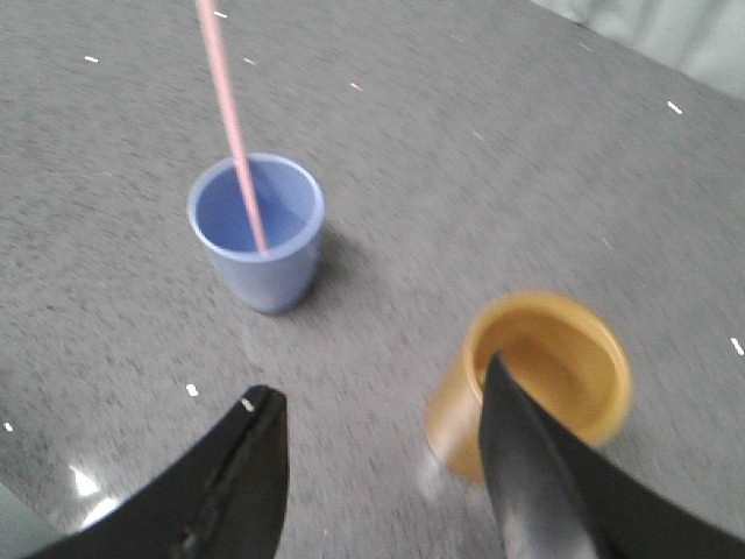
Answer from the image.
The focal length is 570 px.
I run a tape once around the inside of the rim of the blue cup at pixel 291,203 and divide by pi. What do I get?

Roughly 7 cm.

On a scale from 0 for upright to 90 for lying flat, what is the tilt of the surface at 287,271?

Roughly 7°.

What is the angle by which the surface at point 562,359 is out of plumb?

Roughly 4°.

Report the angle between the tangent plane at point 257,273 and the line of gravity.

Roughly 7°.

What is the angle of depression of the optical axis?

Roughly 62°.

